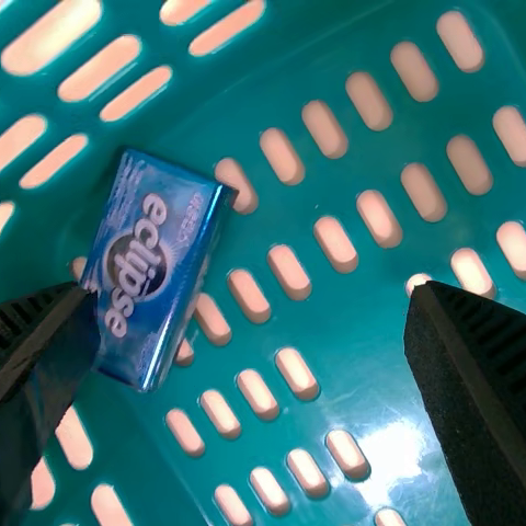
Physically, the blue box at <166, 213> is about 77 mm in length.
To fit around the blue box at <166, 213>, the fingers should spread 39 mm.
Going straight from the blue box at <166, 213> to the basket at <404, 143> covers 87 mm.
The estimated depth of the blue box at <166, 213> from the camera is 142 mm.
